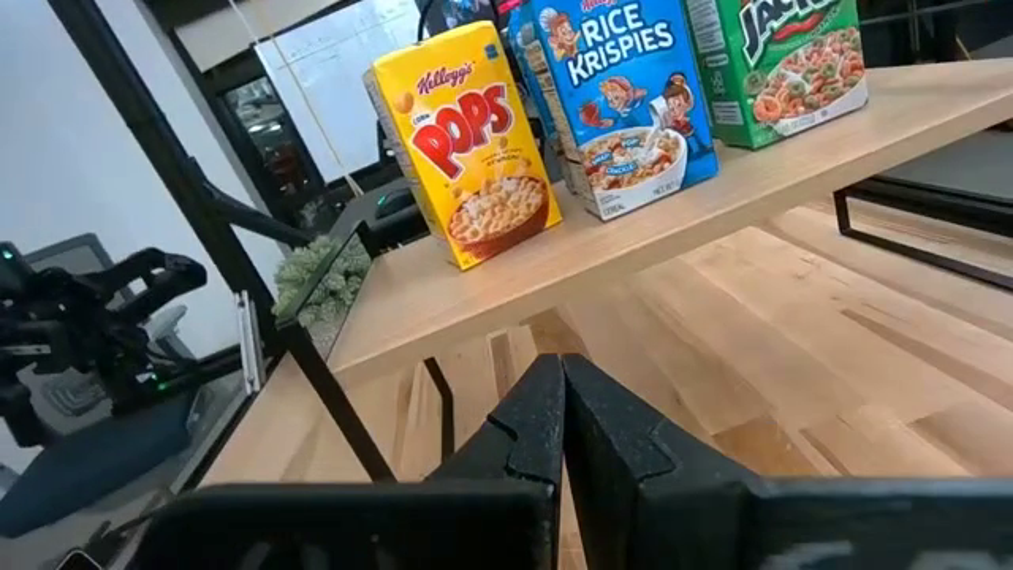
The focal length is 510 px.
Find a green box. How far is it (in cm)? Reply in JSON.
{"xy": [779, 46], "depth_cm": 28.1}
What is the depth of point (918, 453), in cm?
25.6
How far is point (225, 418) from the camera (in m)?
0.636
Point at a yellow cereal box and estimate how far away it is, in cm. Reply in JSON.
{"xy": [440, 87], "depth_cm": 27.7}
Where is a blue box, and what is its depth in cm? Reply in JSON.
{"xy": [610, 57], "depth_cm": 25.9}
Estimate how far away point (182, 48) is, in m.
3.374
